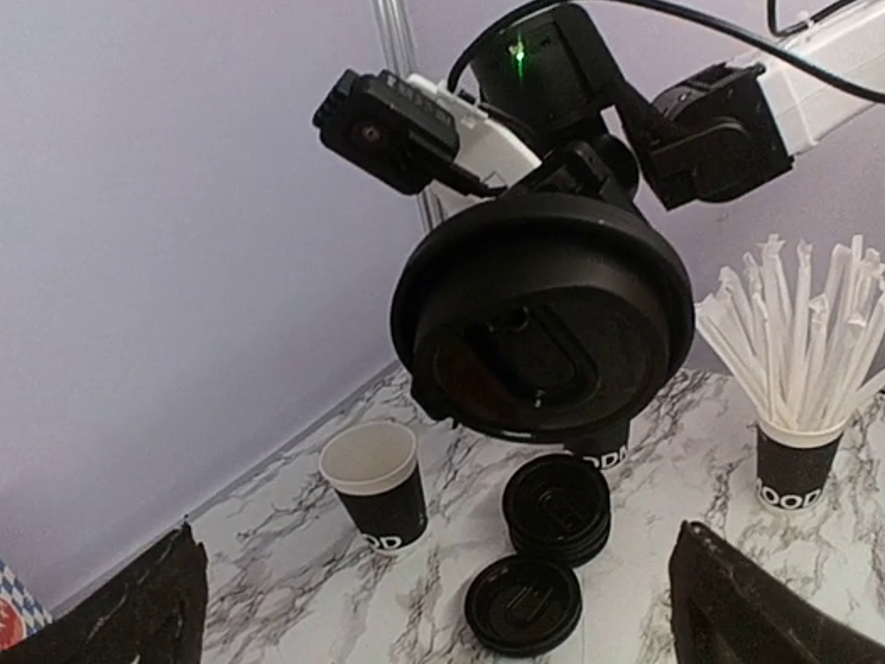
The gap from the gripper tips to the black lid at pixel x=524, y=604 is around 37.2 centimetres.
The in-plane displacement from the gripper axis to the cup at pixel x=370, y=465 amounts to 5.6 centimetres to the left and 27.5 centimetres down.
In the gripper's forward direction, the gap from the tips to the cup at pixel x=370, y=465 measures 31.0 centimetres.
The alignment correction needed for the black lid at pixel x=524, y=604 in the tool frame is 7.1 centimetres to the right and 31.5 centimetres down.
